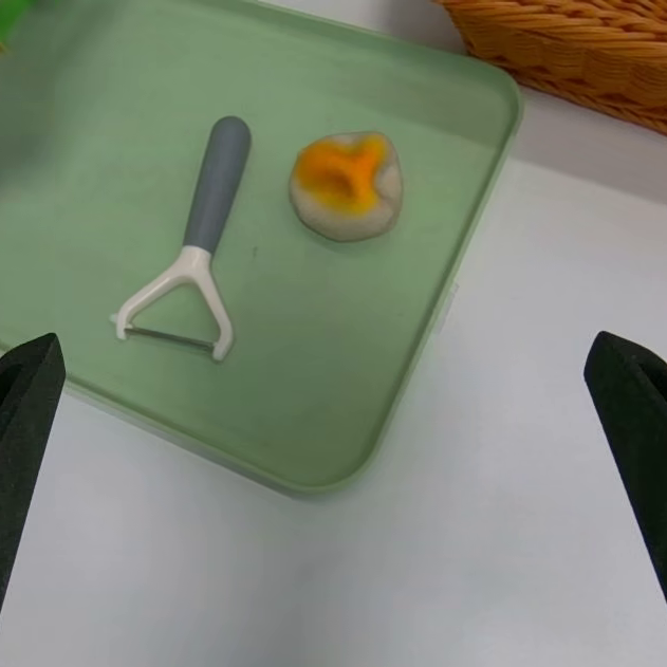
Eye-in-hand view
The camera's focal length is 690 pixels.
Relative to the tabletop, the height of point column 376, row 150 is 4 cm.
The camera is 34 cm above the tabletop.
